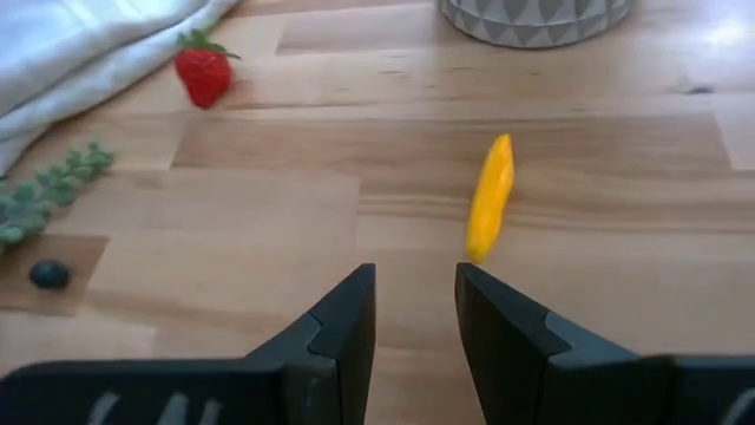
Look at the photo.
left/right shift for the plant near 30,202 = left: 21.3 cm
fingers closest to the strawberry or the yellow banana = the yellow banana
required lateral move for the small dark berry near 48,275 = left
end effector to the plant near 30,202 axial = 10.7 cm
the small dark berry near 48,275 depth along approach from fingertips = 7.3 cm
